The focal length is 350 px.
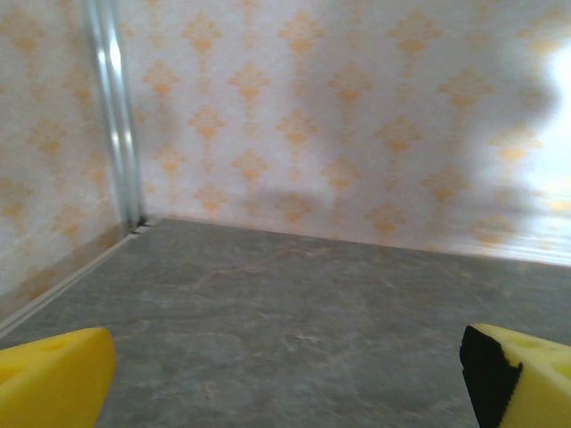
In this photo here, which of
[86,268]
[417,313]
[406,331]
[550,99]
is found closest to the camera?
[406,331]

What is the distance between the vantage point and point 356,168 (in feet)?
1.663

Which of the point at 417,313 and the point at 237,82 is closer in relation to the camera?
the point at 417,313

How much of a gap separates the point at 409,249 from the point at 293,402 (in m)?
0.312

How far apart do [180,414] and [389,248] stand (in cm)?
35.6

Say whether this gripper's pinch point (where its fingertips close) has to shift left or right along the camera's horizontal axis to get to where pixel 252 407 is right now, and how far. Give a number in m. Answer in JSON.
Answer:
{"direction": "left", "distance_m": 0.024}

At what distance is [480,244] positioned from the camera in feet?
1.637

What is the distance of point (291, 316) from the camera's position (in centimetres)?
37.6

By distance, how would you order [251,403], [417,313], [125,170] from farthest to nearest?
[125,170]
[417,313]
[251,403]

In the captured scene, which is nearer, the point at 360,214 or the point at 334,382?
the point at 334,382

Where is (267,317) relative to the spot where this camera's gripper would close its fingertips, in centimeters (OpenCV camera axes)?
(-1.6, 7.5, 28.1)

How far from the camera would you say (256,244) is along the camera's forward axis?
0.521 m

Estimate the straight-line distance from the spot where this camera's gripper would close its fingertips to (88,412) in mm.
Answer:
50

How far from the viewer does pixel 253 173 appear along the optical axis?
1.818 feet

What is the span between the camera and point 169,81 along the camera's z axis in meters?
0.534

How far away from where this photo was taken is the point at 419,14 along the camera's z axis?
41.6 cm

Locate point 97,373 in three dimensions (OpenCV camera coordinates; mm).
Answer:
(-46, 40, 87)

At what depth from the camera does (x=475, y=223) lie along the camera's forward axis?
0.491 m

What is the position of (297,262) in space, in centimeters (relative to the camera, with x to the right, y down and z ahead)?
(2.2, 6.5, 47.7)

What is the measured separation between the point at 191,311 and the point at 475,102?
424 millimetres

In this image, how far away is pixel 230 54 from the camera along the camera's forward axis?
0.494m

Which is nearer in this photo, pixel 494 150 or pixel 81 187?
pixel 494 150

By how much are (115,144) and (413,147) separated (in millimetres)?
457

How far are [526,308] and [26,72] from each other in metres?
0.651

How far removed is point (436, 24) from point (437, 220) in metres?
0.255

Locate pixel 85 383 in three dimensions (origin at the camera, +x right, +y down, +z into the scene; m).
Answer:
(-0.047, 0.040, 0.083)

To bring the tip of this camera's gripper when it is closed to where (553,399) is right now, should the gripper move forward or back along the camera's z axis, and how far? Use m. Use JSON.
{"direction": "back", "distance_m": 0.032}
